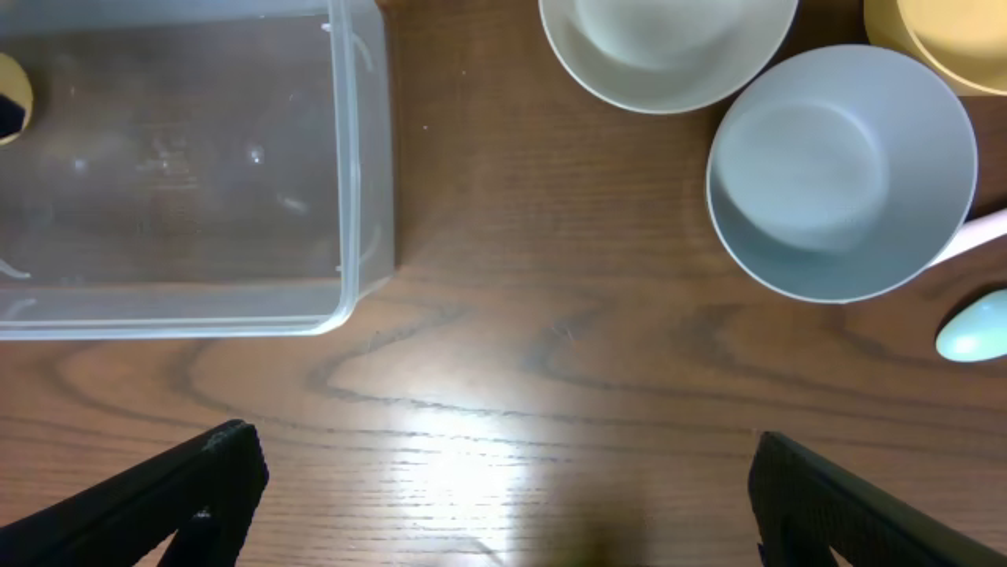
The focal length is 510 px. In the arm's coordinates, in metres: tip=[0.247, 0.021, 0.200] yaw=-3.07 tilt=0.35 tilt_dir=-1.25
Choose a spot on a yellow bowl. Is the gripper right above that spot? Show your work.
Yellow bowl: pixel (949, 32)
Going straight down, the gripper lands at: (532, 309)
Error right in the picture ≈ 0.216 m
Error up in the picture ≈ 0.153 m
Picture right, in the arm's axes = (cos(yaw), sin(yaw)) = (cos(-3.07), sin(-3.07)) = (-0.997, -0.072)
Picture up, in the arm's axes = (-sin(yaw), cos(yaw)) = (0.072, -0.997)
Move = error right × picture right + error up × picture up = 0.216 × (-0.997, -0.072) + 0.153 × (0.072, -0.997) = (-0.204, -0.168) m
New position = tip + move = (0.247, 0.021) + (-0.204, -0.168) = (0.043, -0.147) m
Distance to move = √((-0.204)² + (-0.168)²) = 0.264 m
Lined up (within 0.02 m)? 0.264 ≥ 0.02, so no
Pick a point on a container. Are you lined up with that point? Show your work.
Container: pixel (197, 164)
Going straight down, the gripper lands at: (532, 309)
Error right in the picture ≈ -0.208 m
Error up in the picture ≈ 0.086 m
Picture right, in the arm's axes = (cos(yaw), sin(yaw)) = (cos(-3.07), sin(-3.07)) = (-0.997, -0.072)
Picture up, in the arm's axes = (-sin(yaw), cos(yaw)) = (0.072, -0.997)
Move = error right × picture right + error up × picture up = -0.208 × (-0.997, -0.072) + 0.086 × (0.072, -0.997) = (0.214, -0.071) m
New position = tip + move = (0.247, 0.021) + (0.214, -0.071) = (0.461, -0.050) m
Distance to move = √(0.214² + (-0.071)²) = 0.225 m
Lined up (within 0.02 m)? 0.225 ≥ 0.02, so no
